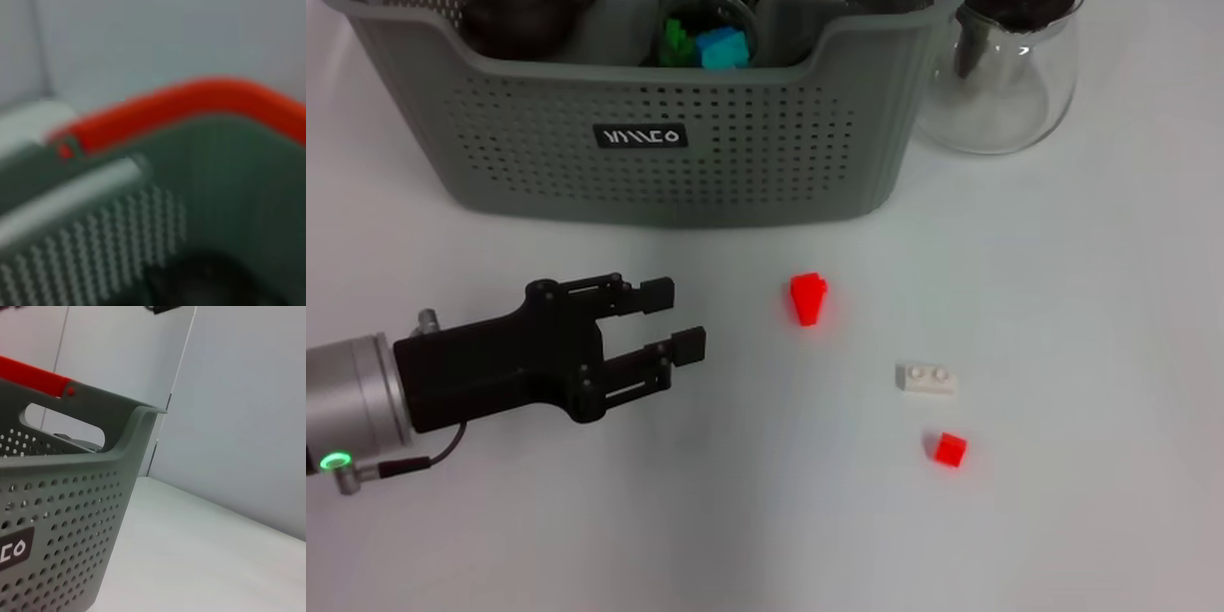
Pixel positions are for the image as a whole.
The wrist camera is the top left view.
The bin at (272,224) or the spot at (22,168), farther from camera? the bin at (272,224)
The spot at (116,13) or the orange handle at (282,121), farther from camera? the spot at (116,13)
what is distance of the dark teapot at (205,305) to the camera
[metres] roughly 0.385 metres
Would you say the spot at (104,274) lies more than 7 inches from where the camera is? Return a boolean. true
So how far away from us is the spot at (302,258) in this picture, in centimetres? roughly 38.0 centimetres
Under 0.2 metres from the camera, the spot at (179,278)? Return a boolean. false
